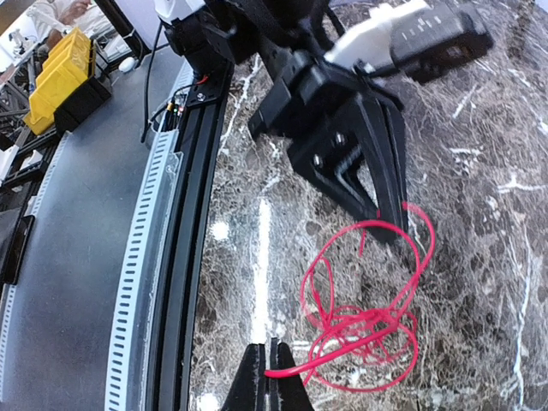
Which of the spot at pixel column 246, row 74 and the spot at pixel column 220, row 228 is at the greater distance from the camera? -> The spot at pixel column 246, row 74 is more distant.
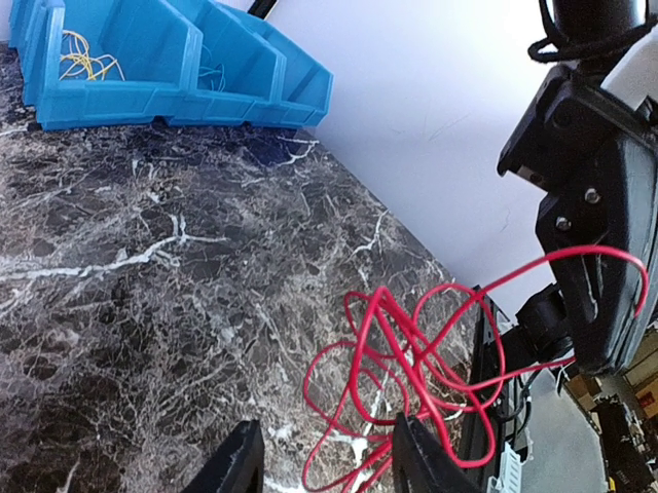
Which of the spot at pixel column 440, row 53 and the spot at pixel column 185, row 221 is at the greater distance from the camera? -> The spot at pixel column 440, row 53 is more distant.
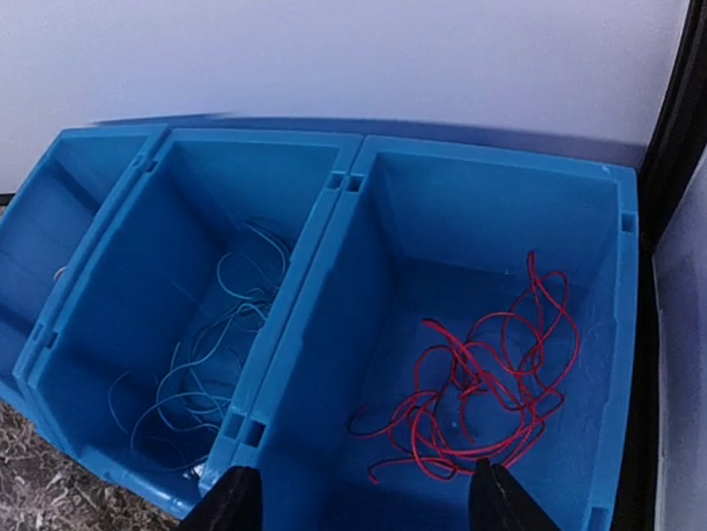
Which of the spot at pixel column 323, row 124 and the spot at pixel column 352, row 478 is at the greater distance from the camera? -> The spot at pixel column 323, row 124 is more distant.
